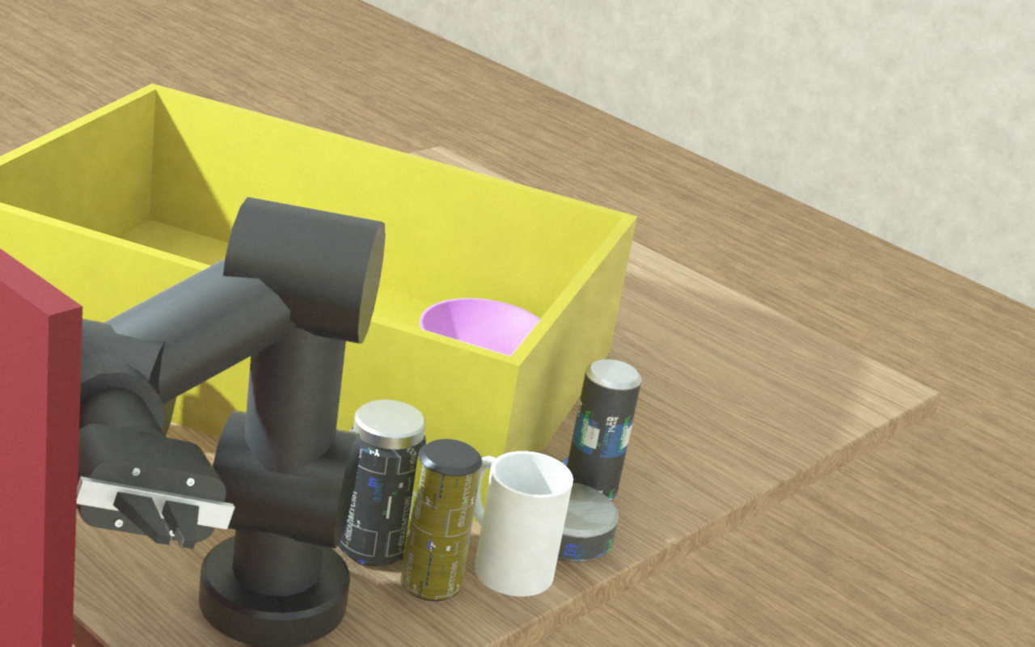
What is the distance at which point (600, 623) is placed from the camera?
2744 mm

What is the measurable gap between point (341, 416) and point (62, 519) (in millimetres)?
594

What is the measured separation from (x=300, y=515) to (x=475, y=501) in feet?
0.55

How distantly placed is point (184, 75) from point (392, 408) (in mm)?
3780

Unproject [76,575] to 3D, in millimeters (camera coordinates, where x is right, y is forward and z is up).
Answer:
(-362, 1288, -207)

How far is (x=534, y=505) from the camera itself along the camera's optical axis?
1.31m

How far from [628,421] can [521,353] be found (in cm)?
14.3

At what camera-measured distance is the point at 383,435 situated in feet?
4.26

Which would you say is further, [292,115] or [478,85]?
[478,85]

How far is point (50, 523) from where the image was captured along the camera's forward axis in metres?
0.86

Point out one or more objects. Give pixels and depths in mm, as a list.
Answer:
- can (603, 424): 1457 mm
- mug (521, 522): 1319 mm

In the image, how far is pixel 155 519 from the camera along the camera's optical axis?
90.0 centimetres

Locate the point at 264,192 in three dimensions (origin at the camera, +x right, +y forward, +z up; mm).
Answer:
(-297, 1840, 154)

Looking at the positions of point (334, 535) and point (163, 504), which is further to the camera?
point (334, 535)

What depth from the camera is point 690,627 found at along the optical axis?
277.4 centimetres

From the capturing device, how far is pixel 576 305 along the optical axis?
1528mm

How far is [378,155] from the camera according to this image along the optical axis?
5.813ft

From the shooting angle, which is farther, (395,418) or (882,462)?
(882,462)
